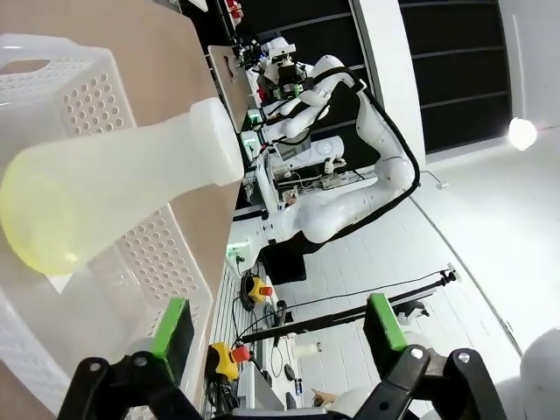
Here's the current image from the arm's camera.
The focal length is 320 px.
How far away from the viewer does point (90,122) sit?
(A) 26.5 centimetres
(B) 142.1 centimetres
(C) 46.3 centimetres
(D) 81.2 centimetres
(A)
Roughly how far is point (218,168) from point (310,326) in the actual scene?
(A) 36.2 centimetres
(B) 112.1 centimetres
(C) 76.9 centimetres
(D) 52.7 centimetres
(C)
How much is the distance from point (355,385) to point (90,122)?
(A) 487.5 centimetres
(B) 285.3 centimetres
(B)
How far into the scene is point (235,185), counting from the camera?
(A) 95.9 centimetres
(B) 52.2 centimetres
(A)
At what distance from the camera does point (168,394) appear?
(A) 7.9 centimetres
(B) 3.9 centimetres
(A)
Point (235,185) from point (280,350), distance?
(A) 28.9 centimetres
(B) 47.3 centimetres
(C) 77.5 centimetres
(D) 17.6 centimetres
(C)
